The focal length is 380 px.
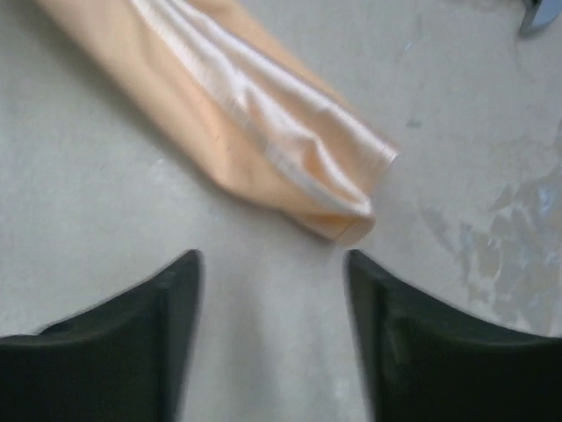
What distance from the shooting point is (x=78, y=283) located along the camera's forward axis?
0.178m

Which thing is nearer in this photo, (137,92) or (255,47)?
(137,92)

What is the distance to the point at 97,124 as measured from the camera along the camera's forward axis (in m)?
0.192

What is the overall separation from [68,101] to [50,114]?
11 mm

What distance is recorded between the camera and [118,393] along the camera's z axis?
73 millimetres

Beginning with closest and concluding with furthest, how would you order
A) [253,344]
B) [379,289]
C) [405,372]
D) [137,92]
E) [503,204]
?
[405,372]
[379,289]
[137,92]
[253,344]
[503,204]

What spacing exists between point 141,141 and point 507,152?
23.1cm

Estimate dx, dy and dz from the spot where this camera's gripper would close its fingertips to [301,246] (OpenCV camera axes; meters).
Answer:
(0.014, 0.002, 0.059)

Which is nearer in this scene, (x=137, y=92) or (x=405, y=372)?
(x=405, y=372)

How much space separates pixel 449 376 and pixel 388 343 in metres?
0.034

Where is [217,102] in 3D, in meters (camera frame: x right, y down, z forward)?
(-0.030, -0.051, 0.178)

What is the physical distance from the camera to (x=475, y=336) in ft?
0.220

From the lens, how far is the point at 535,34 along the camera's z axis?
0.280 metres

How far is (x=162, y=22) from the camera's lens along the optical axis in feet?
0.575

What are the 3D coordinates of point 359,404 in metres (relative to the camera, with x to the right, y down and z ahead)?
(0.042, 0.104, 0.203)

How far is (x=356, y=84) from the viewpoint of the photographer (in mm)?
234

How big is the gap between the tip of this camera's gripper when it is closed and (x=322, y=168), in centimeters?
5.7

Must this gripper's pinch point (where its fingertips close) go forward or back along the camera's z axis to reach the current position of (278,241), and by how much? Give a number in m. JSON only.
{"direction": "forward", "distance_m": 0.057}

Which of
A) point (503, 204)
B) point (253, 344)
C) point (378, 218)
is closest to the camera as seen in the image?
point (253, 344)

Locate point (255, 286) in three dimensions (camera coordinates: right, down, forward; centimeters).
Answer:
(-1.4, 3.9, 19.9)

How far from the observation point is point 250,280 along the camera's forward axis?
0.653 feet

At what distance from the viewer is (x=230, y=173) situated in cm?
18.4

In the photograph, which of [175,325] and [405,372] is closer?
[405,372]

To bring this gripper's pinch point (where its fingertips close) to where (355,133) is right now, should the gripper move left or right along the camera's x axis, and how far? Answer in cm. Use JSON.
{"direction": "right", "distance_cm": 3.9}

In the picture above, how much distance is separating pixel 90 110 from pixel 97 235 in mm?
64

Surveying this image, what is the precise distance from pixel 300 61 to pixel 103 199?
0.135 meters
